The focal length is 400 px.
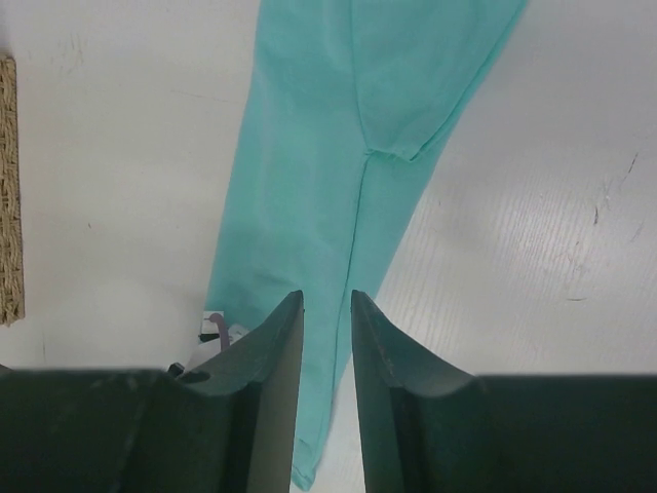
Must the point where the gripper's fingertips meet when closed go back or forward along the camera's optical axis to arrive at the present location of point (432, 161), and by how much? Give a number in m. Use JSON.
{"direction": "forward", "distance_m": 0.182}

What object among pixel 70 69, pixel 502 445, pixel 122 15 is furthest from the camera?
pixel 70 69

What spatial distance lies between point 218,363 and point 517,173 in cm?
29.8

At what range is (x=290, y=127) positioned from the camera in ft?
1.207

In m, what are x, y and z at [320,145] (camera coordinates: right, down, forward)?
(-0.008, -0.096, 0.360)

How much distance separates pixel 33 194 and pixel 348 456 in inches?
19.76

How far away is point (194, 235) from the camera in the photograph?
433 millimetres

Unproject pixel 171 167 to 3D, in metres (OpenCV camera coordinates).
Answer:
(-0.168, -0.089, 0.425)

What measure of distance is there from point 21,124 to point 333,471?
0.556 m

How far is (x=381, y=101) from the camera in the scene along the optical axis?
324 millimetres

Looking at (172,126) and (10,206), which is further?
(10,206)

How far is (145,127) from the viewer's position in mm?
426

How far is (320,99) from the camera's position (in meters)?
0.346

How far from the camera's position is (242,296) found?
0.422m

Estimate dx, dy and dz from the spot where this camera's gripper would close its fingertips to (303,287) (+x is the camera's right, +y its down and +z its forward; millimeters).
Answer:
(-25, 17, 243)

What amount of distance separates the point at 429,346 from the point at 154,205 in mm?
327

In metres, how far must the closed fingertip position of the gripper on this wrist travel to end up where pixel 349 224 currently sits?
0.218

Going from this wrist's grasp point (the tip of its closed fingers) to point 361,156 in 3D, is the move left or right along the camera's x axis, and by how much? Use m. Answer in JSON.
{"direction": "right", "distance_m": 0.029}

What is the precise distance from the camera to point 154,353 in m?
0.494

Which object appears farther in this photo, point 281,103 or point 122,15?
point 122,15

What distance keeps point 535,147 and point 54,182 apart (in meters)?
0.530

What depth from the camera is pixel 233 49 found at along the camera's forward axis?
37.1cm

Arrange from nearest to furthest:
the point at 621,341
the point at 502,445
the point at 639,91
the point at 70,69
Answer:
the point at 502,445, the point at 639,91, the point at 621,341, the point at 70,69

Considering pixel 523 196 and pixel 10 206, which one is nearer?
pixel 523 196

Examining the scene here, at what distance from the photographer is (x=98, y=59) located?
1.404ft

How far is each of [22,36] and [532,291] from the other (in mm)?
605

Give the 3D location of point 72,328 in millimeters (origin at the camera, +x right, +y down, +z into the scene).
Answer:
(-348, 103, 536)
